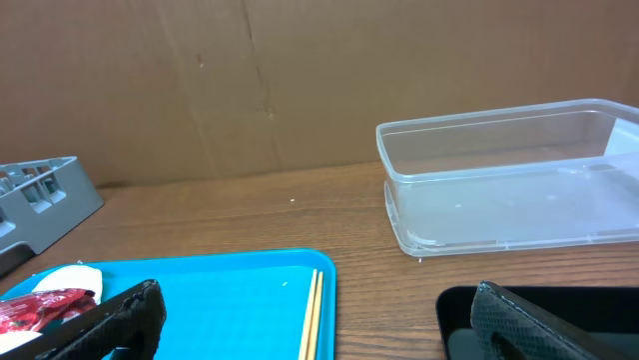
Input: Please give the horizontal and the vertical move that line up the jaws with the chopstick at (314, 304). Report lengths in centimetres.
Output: 0.4 centimeters to the left and 17.6 centimeters down.
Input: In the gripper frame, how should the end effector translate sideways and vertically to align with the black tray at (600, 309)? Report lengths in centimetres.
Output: 21.8 centimeters to the right and 12.3 centimeters down.
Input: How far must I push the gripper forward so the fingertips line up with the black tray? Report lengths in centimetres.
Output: About 11.3 centimeters.
